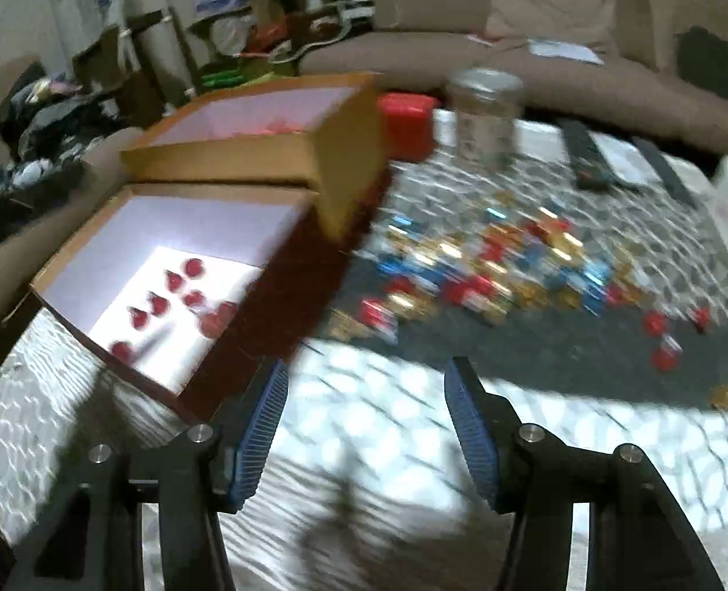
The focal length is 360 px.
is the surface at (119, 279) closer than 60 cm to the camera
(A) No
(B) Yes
B
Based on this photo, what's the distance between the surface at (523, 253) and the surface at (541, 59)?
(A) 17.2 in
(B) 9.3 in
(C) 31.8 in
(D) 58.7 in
C
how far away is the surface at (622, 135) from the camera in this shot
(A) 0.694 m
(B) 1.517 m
A
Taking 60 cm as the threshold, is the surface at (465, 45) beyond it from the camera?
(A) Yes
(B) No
A
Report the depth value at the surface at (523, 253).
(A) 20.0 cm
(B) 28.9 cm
B
